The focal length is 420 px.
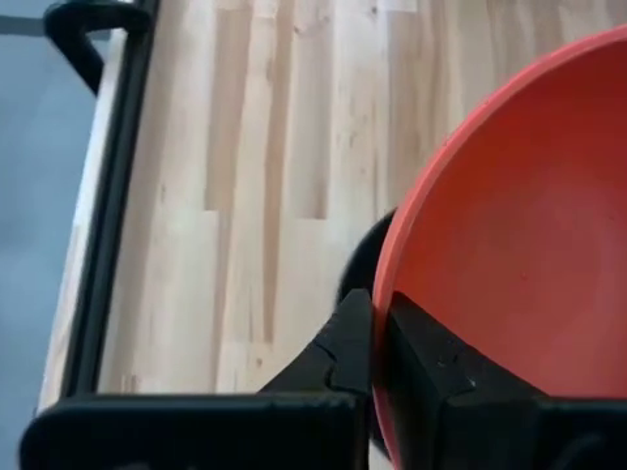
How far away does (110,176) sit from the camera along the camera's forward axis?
1.318 ft

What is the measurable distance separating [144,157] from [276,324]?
0.671 feet

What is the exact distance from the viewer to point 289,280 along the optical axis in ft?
1.258

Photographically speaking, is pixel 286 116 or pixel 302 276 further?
pixel 286 116

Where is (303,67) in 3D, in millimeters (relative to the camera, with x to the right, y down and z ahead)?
(-9, -175, 445)

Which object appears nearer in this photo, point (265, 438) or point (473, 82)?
point (265, 438)

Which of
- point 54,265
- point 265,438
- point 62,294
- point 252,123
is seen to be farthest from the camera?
point 54,265

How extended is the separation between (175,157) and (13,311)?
3.665 ft

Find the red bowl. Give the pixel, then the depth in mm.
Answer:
(578,223), 134 mm

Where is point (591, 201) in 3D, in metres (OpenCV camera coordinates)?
(0.092, -0.011, 0.132)

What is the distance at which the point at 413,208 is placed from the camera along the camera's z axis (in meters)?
0.095

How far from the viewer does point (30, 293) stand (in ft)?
4.096

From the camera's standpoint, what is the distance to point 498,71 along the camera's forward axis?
1.458ft

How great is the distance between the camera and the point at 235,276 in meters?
0.385

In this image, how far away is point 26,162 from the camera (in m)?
1.363

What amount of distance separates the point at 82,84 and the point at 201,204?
130.4cm

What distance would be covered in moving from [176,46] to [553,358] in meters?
0.453

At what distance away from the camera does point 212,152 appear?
41.9cm
